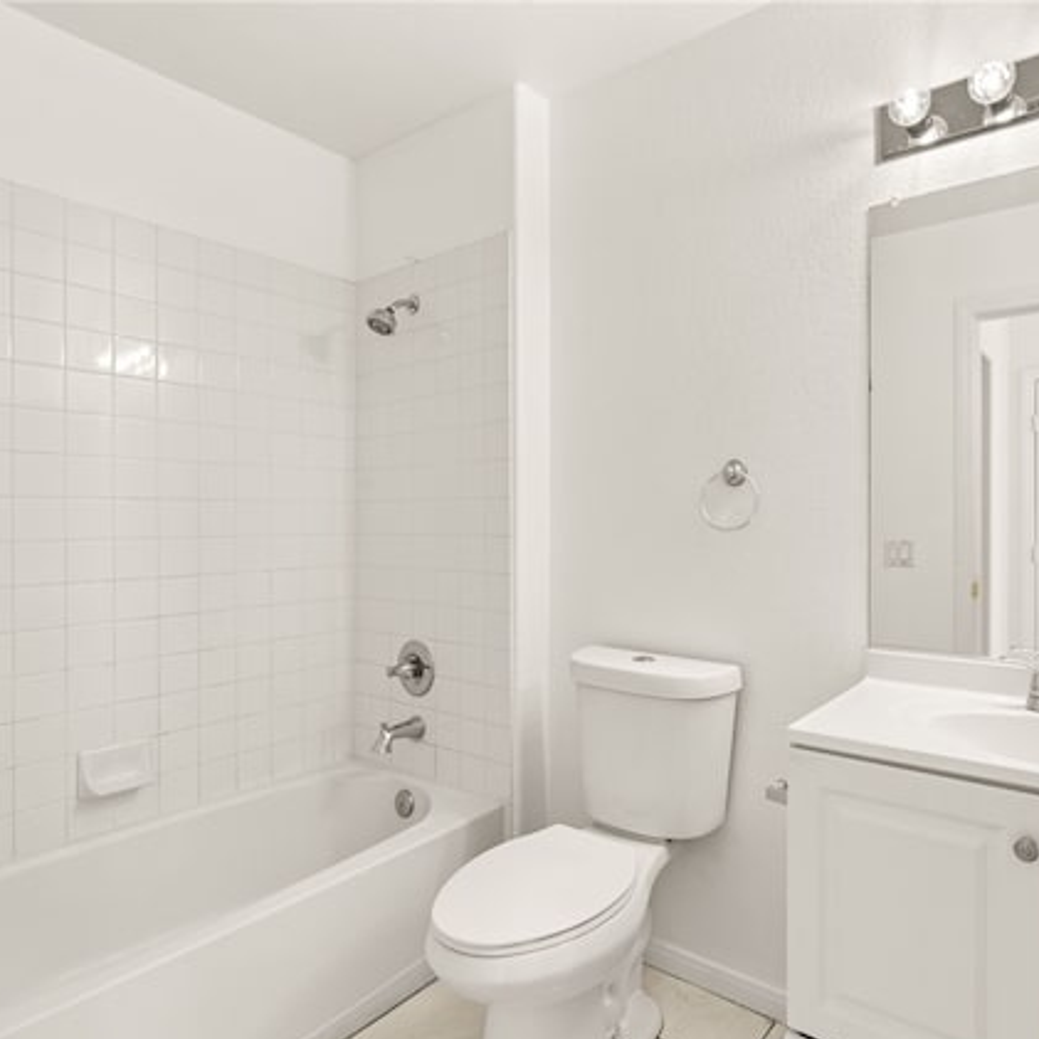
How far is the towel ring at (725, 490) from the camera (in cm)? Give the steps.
Edges: (731, 458), (731, 532)
Real size ≈ 18.2 cm
Size in pixels = 532 − 458 = 74 px
Focal length ≈ 760 px
Depth = focal length × real size ÷ size in pixels = 760 × 18.2 ÷ 74 = 186.9 cm
